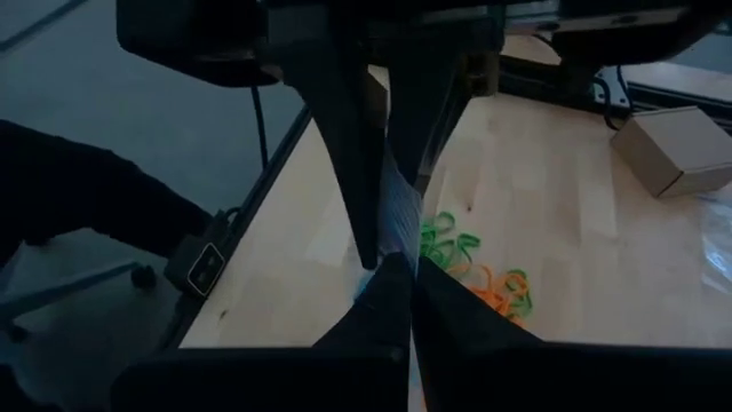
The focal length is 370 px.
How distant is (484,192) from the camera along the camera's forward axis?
1.549 feet

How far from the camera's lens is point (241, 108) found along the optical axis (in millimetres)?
1575

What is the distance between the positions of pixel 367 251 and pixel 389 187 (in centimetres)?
2.4

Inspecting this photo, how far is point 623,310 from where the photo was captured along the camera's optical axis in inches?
15.27

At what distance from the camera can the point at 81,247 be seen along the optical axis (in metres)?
1.16

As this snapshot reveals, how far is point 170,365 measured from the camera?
3.6cm

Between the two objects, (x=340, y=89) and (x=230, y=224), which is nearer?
(x=340, y=89)

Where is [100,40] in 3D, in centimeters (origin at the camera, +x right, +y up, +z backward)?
(-133.7, 82.7, -182.3)

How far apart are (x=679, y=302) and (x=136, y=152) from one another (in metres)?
1.62

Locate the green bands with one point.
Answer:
(452, 245)

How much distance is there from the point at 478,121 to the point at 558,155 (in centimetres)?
12.0

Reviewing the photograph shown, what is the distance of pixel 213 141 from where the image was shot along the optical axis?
4.787ft

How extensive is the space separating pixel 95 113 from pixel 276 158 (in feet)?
4.85

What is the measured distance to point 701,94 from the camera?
58.5 cm

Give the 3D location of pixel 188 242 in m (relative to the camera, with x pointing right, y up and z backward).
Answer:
(-0.176, -0.033, -0.360)

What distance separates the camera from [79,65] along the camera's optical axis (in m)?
1.71

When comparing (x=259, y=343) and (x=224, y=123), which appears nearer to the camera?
(x=259, y=343)

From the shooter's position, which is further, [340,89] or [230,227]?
[230,227]
